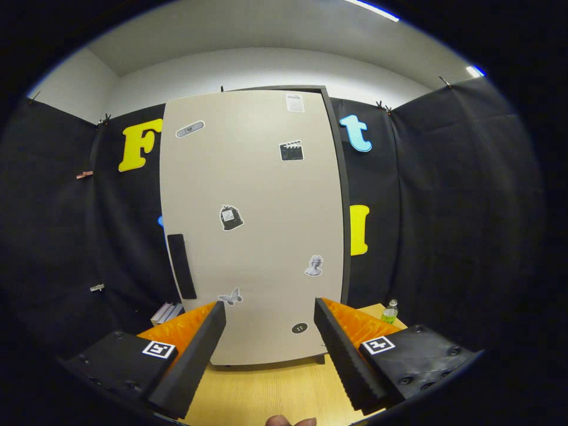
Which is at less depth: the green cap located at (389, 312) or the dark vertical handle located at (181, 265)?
the dark vertical handle
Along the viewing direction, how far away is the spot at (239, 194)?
32.3 cm
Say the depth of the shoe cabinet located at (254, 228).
33.1 cm
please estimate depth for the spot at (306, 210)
35.6 cm
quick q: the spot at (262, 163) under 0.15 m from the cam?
nope
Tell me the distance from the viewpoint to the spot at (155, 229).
71.5 cm
